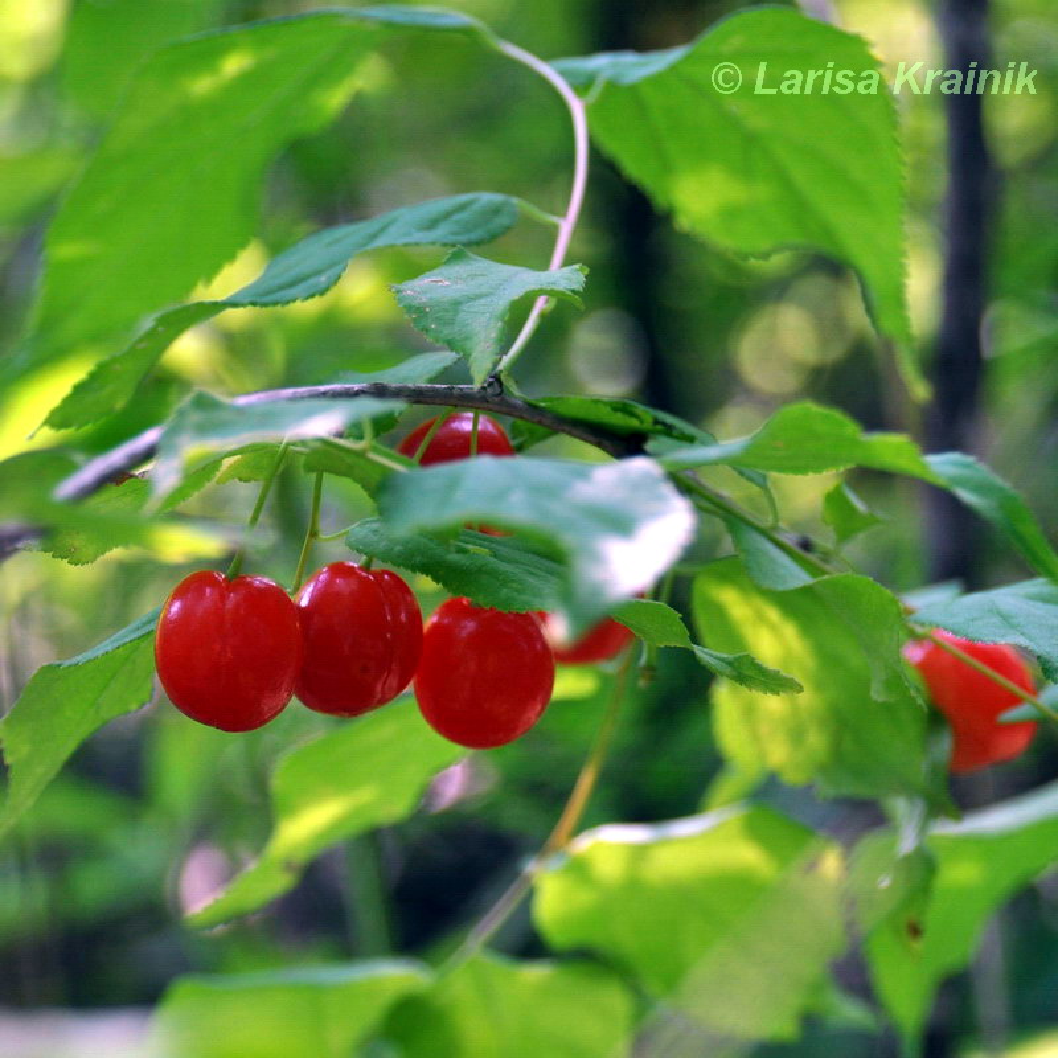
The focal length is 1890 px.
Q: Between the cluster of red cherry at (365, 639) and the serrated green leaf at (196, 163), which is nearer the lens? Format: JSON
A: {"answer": "cluster of red cherry"}
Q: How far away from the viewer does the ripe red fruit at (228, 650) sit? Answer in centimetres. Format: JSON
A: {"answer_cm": 15.8}
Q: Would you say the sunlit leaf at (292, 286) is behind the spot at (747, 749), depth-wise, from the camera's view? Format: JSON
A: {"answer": false}
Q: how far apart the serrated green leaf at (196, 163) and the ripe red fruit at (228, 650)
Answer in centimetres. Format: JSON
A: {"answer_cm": 8.2}
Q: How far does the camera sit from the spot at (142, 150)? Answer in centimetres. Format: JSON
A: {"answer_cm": 21.5}
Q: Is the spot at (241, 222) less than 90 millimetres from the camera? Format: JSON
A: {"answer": false}
